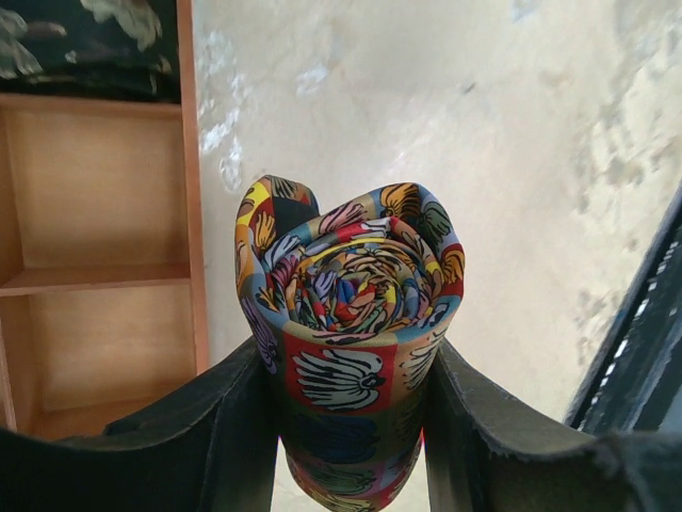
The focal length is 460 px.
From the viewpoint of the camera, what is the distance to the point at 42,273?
0.245 metres

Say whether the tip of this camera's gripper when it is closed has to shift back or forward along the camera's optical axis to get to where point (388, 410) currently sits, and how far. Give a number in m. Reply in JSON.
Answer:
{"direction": "back", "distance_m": 0.046}

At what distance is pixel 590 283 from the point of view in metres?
0.404

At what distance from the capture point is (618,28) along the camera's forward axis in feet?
1.181

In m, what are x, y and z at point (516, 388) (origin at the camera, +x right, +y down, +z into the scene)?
(0.157, 0.118, 0.397)

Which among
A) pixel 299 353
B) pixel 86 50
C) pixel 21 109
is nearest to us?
pixel 299 353

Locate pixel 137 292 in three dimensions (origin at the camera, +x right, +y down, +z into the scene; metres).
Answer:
(-0.117, 0.021, 0.277)

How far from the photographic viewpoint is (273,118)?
28.6 cm

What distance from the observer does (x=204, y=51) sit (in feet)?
0.878

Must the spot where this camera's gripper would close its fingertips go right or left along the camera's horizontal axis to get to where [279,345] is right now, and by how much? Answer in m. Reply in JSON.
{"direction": "left", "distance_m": 0.018}

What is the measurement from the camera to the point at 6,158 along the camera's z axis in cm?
24.0

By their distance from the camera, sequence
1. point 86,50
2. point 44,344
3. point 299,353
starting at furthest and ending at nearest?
1. point 44,344
2. point 86,50
3. point 299,353

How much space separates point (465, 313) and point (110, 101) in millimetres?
276

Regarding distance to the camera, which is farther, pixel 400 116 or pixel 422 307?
pixel 400 116

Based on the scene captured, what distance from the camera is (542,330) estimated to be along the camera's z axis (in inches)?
15.53

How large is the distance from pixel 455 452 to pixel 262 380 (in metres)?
0.047

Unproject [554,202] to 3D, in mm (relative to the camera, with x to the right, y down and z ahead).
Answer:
(179, -45, 372)

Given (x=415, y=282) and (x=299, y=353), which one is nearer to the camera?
(x=299, y=353)

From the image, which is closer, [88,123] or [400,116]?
[88,123]

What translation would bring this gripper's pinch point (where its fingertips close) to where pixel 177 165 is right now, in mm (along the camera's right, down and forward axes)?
(-97, -76, 122)

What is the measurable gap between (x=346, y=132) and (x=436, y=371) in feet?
0.740

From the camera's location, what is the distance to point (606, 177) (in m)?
0.386

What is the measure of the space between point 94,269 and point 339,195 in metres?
0.149

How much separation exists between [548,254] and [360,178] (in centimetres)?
18.5

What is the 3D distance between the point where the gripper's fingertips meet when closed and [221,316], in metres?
0.171

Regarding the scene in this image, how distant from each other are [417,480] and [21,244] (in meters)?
0.326

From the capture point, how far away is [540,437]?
0.063 m
